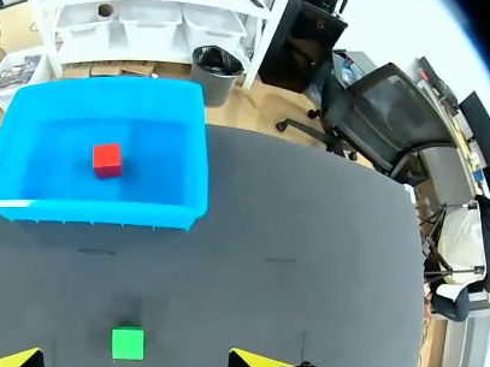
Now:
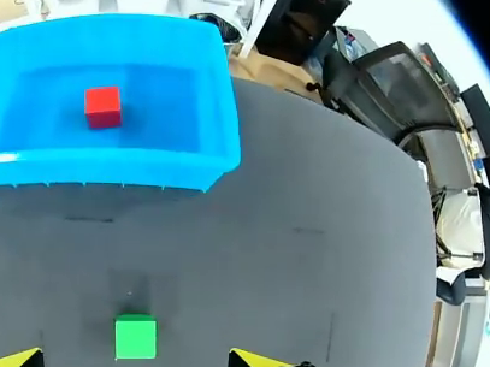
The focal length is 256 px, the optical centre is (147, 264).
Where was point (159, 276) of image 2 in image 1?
[149, 297]
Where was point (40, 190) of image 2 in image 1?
[57, 226]
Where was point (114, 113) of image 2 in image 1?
[116, 167]
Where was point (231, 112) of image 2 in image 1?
[202, 168]
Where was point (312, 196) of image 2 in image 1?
[285, 229]
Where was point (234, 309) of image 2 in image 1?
[211, 326]
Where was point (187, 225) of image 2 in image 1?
[172, 258]
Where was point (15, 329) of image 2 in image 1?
[33, 336]
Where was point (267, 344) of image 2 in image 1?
hidden
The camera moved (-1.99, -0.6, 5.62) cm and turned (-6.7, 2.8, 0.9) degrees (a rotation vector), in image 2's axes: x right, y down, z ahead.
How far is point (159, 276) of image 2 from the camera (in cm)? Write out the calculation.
Same point in image 1: (149, 297)
Lens distortion: small
Corrected for the turn = (149, 297) rotated by (6.7, -2.8, -0.9) degrees = (137, 267)
Shift in x = 137 − 159 = -22 px
Pixels from centre = 137 − 147 = -10 px
Depth = (focal length × move right − pixels from centre × move ahead) / shift = (256 × (-1.99) − (-10) × 5.62) / (-22) = (-509.44 − (-56.2)) / (-22) = -453.24 / (-22) = 20.6 cm
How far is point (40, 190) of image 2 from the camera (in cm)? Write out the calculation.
Same point in image 1: (57, 226)
Lens distortion: too large to triangulate
Depth by eye ≈ 20.8 cm
